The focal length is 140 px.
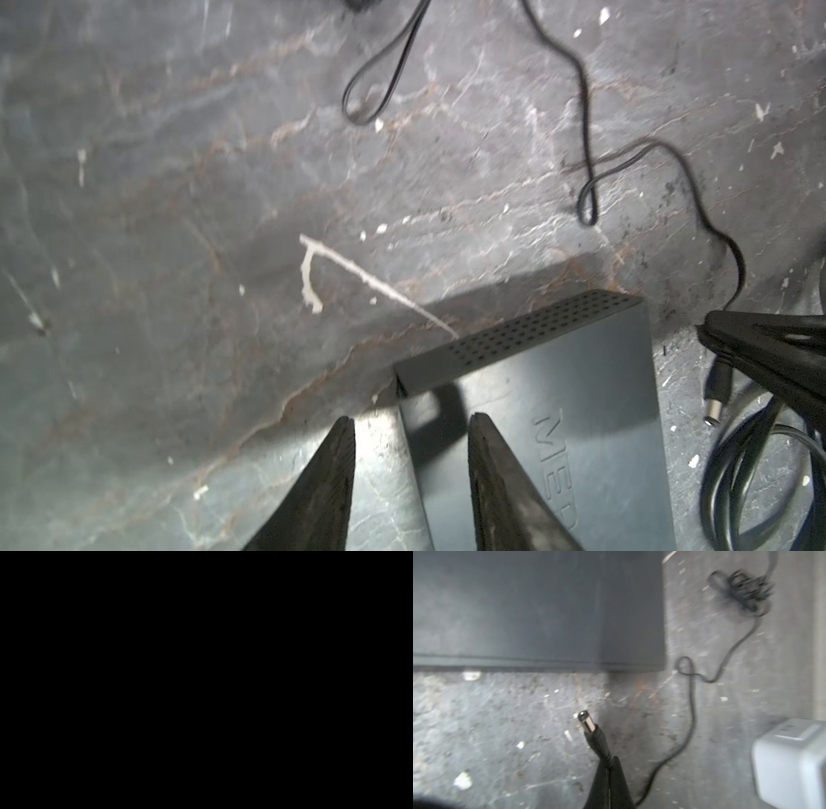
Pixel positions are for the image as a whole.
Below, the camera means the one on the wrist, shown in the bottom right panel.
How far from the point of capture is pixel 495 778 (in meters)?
0.077

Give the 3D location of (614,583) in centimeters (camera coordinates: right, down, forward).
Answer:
(0.2, -5.0, 8.0)

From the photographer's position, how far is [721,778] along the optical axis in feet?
0.511

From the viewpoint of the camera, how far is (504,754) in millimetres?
79

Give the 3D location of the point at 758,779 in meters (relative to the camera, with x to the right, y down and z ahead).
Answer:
(0.183, 0.114, 0.178)

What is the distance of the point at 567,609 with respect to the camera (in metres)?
0.069

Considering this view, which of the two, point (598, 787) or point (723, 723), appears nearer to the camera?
point (598, 787)

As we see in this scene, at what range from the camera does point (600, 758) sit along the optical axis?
0.082m

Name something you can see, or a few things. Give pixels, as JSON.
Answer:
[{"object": "plug", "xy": [587, 723]}]

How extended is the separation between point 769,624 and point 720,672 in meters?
0.135

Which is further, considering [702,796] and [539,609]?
[702,796]

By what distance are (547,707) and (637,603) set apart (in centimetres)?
7.9

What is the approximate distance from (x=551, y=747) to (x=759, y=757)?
0.238 m

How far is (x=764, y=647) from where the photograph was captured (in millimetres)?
198

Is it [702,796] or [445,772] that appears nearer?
[445,772]

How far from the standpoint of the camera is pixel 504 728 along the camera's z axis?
0.079 metres

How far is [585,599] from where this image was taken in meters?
0.073

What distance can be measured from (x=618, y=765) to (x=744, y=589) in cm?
23.5
